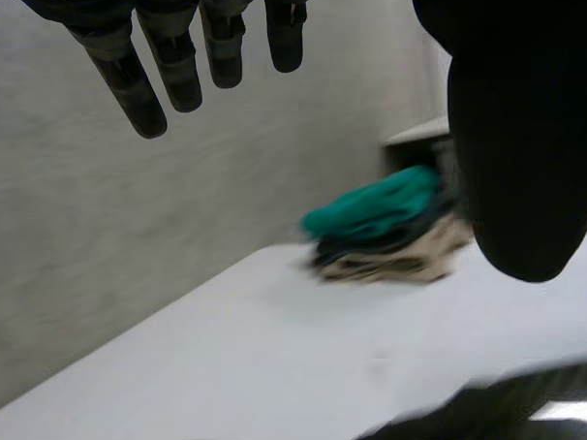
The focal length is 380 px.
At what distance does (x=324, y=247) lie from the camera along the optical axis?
68.8cm

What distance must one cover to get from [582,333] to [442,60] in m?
2.415

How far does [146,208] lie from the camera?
2.552 ft

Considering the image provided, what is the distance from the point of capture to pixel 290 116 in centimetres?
119.9

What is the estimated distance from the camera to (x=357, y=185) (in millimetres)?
1560

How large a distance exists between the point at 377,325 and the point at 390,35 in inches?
73.43

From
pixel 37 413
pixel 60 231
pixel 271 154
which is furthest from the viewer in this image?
pixel 271 154

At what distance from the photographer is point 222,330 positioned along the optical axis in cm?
61.7

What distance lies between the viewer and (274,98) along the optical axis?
1140mm

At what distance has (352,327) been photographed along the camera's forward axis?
0.527 m

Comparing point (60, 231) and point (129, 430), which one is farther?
point (60, 231)

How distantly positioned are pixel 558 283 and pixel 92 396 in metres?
0.650

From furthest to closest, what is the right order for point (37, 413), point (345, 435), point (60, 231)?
point (60, 231) → point (37, 413) → point (345, 435)

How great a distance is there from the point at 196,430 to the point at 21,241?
42.2 centimetres

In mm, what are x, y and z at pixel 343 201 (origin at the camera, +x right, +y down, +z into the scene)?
(88, -33, 669)

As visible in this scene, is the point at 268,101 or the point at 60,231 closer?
the point at 60,231

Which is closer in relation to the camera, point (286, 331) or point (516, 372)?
point (516, 372)

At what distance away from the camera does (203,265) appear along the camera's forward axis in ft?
2.911

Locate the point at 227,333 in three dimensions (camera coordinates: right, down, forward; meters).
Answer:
(-0.105, 0.180, 0.602)

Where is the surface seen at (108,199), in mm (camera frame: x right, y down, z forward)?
(-347, -39, 714)

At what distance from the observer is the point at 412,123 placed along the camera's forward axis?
2173 mm

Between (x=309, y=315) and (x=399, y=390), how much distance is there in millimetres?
220

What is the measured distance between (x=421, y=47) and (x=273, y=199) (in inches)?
74.04
